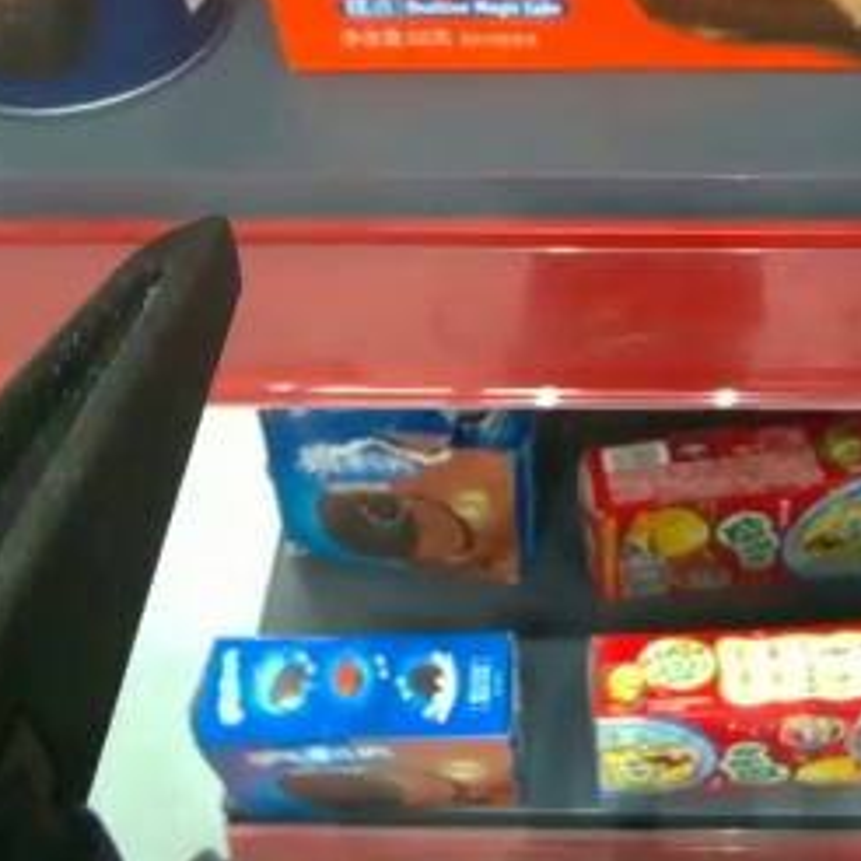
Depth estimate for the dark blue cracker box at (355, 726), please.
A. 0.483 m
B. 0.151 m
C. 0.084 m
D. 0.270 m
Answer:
A. 0.483 m
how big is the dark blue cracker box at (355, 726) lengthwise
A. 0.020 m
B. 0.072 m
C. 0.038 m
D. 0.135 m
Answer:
D. 0.135 m
